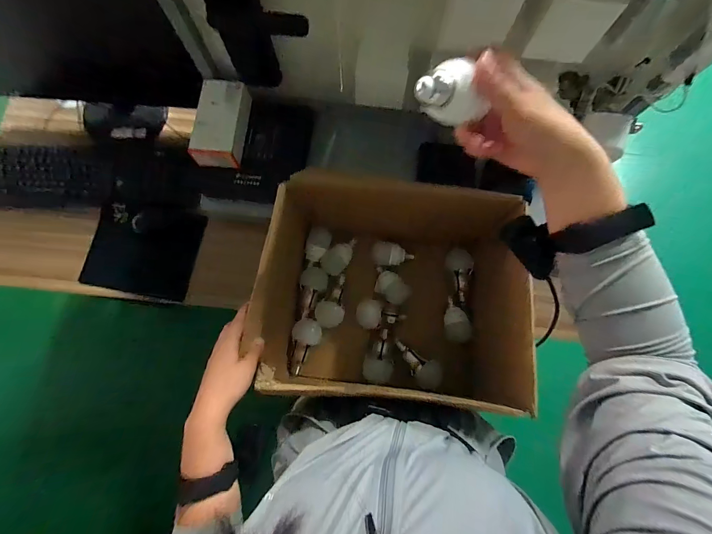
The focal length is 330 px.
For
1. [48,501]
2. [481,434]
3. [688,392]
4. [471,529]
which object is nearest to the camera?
[471,529]

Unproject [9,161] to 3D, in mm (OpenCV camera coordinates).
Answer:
(-787, -239, 745)

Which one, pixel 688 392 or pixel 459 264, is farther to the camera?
pixel 459 264

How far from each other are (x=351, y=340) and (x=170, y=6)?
0.641 metres

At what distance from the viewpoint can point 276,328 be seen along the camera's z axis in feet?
1.818

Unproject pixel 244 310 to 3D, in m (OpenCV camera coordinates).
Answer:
(-0.161, 0.062, 0.473)

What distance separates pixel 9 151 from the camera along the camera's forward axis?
2.433ft

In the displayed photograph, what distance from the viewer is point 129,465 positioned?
1.740m

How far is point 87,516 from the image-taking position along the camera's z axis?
1568 millimetres

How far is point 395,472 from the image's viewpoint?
268mm

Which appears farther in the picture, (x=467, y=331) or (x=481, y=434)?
(x=467, y=331)

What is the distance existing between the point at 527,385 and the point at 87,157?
3.396 feet

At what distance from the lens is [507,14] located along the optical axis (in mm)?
421

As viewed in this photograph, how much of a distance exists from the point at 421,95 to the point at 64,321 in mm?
1996

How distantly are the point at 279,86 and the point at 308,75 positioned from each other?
0.062 meters

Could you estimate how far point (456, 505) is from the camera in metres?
0.225

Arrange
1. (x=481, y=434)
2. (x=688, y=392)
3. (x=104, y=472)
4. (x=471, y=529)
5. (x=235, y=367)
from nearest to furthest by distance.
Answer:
(x=471, y=529) → (x=688, y=392) → (x=235, y=367) → (x=481, y=434) → (x=104, y=472)

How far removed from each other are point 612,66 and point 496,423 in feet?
1.957

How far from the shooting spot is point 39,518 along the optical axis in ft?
4.829

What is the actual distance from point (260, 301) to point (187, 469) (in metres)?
0.217

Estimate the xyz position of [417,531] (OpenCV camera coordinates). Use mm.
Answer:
(40, 172, 213)

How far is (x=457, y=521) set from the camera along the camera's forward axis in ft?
0.708

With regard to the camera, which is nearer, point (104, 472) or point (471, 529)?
point (471, 529)
